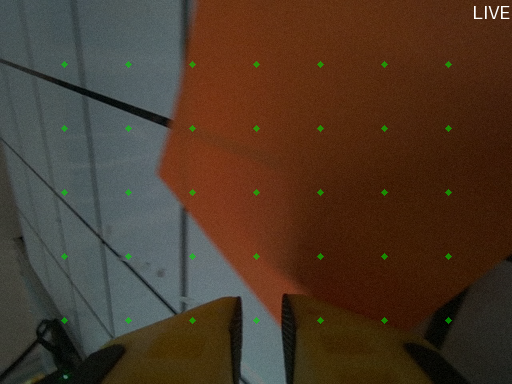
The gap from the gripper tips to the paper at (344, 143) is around 5 centimeters.
